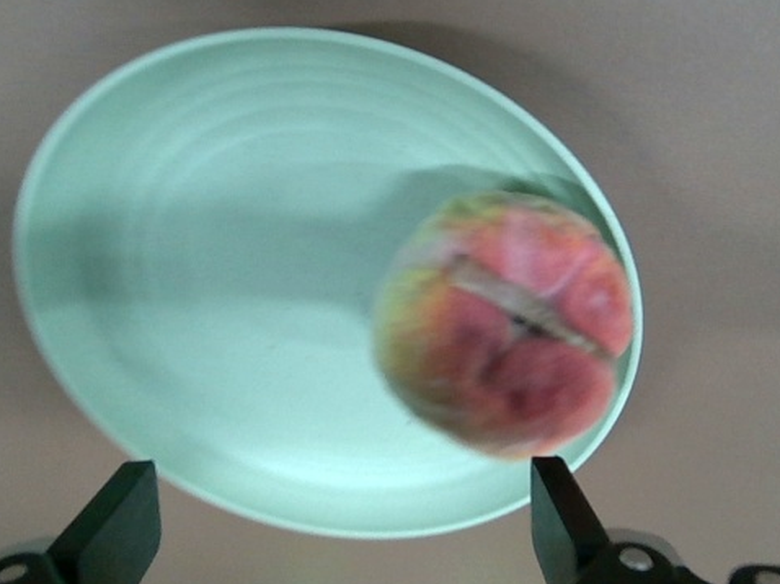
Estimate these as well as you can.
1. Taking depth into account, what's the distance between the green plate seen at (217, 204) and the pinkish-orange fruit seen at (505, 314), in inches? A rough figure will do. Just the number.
4
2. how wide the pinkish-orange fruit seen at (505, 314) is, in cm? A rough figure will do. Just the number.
8
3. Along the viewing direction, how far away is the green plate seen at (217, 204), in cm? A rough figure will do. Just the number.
23
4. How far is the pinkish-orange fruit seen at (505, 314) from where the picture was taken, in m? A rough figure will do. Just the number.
0.20
